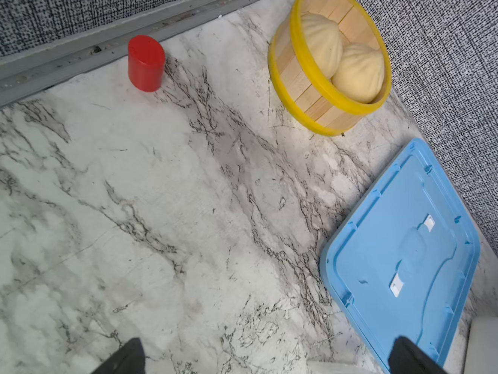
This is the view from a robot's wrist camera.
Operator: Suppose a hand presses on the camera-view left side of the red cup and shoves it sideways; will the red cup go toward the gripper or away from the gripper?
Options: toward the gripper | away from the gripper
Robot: toward the gripper
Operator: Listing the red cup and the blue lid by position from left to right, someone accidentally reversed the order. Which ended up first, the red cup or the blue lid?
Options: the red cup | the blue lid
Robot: the blue lid
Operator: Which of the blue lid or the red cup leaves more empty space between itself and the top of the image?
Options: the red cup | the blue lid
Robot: the blue lid
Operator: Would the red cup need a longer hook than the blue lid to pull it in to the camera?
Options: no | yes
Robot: no
